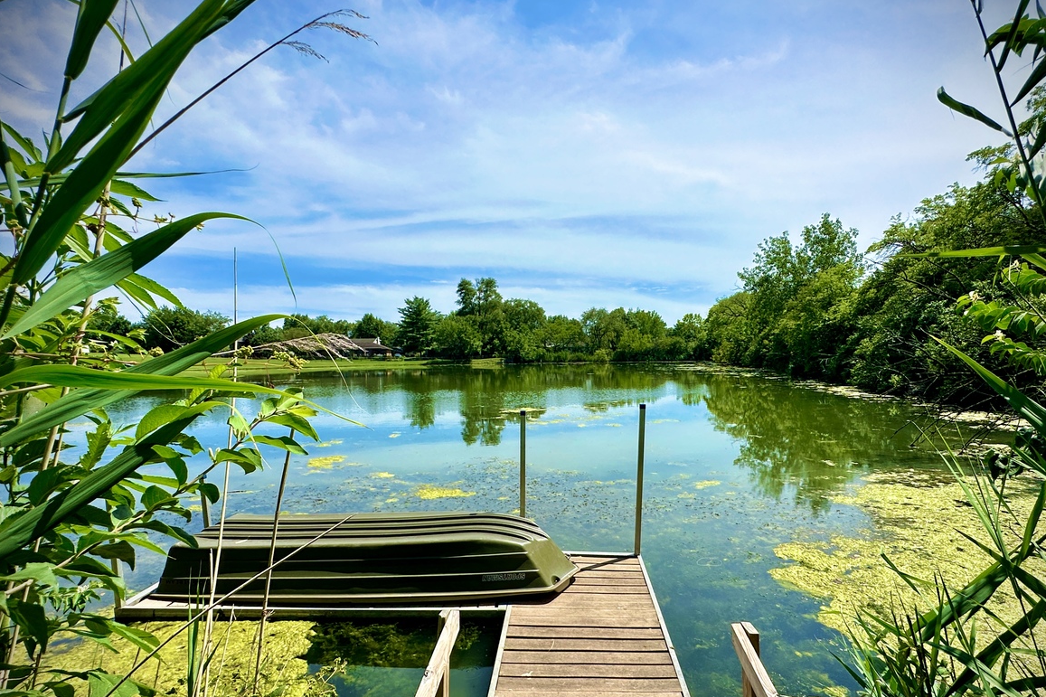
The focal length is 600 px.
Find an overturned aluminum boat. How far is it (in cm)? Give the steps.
Pixel: (368, 560)
Edges: (165, 568), (563, 556)
Size in pixels = √((563 - 165)² + (568 - 556)²) = 398 px
Physical size ≈ 270.8 cm
Depth = focal length × physical size / size in pixels = 600 × 270.8 / 398 = 408.2 cm
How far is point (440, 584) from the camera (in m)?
4.094
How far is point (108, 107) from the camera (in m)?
1.080
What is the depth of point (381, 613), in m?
4.040
